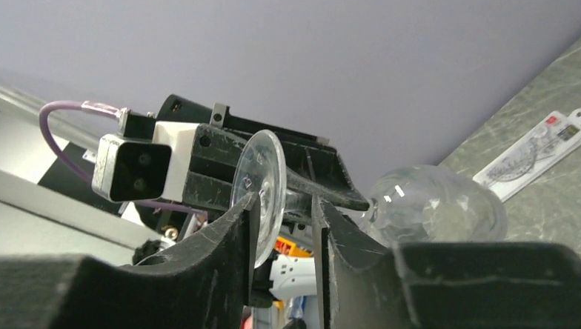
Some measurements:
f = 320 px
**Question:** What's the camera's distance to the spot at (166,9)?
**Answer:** The distance from the camera to the spot at (166,9) comes out to 54.5 cm.

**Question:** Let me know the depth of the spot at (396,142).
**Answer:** The spot at (396,142) has a depth from the camera of 69.0 cm.

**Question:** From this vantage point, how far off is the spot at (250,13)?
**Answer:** The depth of the spot at (250,13) is 54.6 cm.

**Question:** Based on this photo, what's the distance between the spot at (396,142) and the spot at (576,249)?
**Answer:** The real-world distance between the spot at (396,142) and the spot at (576,249) is approximately 35.2 cm.

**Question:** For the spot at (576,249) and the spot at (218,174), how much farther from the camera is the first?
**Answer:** The front-to-back separation from the spot at (218,174) back to the spot at (576,249) is 19.8 cm.

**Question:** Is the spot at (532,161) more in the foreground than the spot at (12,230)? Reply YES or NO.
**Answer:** YES

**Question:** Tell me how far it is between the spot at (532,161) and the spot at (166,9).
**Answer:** The spot at (166,9) lies at a distance from the spot at (532,161) of about 66.5 cm.

